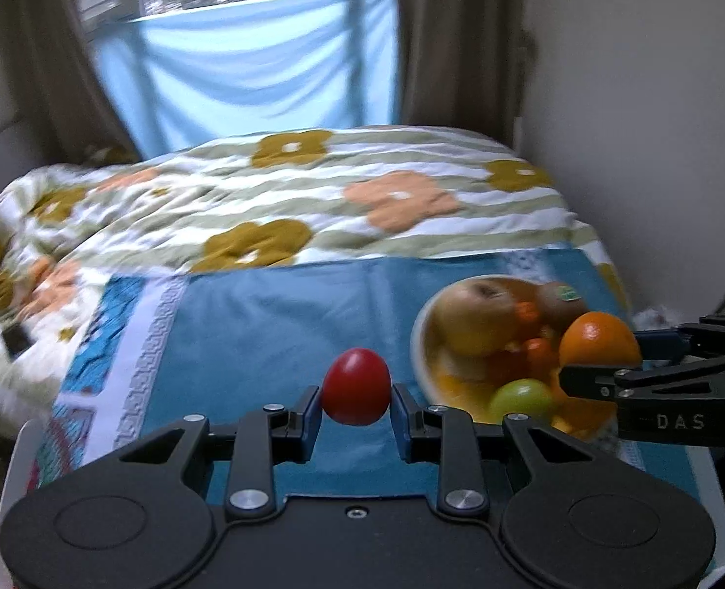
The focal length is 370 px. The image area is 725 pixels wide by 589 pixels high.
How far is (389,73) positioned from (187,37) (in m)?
0.93

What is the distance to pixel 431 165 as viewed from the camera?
1066mm

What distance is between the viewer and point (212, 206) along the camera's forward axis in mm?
959

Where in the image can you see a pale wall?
(657, 119)

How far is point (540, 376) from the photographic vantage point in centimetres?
30.0

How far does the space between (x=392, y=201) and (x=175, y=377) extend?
716 millimetres

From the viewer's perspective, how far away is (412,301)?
15.88 inches

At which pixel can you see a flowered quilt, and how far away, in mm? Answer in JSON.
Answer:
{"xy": [315, 202], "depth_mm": 911}

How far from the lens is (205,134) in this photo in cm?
148.5

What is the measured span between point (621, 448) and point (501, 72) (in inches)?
59.54

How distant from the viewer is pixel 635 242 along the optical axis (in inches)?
32.58

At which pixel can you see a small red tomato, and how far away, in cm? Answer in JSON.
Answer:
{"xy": [357, 386], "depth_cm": 14.2}

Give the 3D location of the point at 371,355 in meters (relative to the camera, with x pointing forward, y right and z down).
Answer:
(0.152, 0.004, 0.026)

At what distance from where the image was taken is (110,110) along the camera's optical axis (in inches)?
48.24

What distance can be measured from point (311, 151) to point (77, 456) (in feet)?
3.62

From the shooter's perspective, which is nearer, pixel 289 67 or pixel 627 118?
pixel 627 118

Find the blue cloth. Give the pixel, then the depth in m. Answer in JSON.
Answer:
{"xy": [266, 325], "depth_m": 0.380}

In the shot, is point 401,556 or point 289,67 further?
point 289,67

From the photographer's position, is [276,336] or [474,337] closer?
[474,337]

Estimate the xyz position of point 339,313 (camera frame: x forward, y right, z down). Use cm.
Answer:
(39.1, -2.5, 2.0)

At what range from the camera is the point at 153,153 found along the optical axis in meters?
1.49
